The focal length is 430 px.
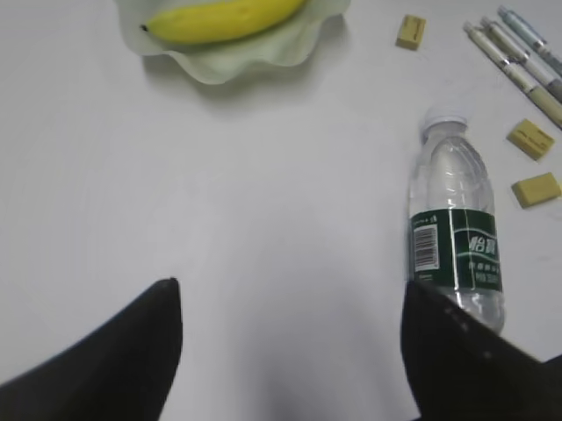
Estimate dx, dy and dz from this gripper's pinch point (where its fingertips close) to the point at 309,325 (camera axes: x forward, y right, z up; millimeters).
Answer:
(204, 19, -63)

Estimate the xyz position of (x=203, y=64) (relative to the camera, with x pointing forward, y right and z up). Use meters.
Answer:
(0.399, -0.072, 0.120)

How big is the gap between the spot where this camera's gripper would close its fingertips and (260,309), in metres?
0.214

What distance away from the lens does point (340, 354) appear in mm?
318

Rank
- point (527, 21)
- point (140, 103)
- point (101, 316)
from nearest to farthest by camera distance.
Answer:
point (101, 316)
point (140, 103)
point (527, 21)

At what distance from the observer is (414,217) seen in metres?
0.325

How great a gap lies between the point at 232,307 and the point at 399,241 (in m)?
0.142

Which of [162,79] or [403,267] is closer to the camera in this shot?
[403,267]

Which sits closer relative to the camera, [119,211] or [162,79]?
[119,211]

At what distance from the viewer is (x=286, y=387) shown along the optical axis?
1.013ft

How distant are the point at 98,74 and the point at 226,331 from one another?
0.258m

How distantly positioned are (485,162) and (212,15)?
272 mm

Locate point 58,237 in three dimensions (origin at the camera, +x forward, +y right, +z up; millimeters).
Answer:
(341, -174, -33)

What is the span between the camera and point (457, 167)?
0.324m

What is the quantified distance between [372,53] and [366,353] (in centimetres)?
27.4

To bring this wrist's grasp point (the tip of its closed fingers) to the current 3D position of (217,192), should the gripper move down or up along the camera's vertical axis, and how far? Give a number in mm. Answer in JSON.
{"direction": "up", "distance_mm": 37}

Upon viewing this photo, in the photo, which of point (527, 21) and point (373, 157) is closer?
point (373, 157)

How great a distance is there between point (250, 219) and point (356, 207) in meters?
0.088

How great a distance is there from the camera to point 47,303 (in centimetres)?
32.3

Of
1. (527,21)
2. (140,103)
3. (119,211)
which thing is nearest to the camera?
(119,211)

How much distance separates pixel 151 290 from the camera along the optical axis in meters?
0.109

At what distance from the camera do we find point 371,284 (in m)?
0.336

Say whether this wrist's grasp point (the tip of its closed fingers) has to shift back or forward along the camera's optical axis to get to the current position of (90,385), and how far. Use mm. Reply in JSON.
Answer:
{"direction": "back", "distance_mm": 50}

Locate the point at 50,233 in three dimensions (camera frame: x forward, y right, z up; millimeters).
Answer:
(342, -181, -31)

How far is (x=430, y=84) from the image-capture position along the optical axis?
406 millimetres

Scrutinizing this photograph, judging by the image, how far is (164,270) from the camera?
0.334m

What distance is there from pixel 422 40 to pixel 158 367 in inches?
16.19
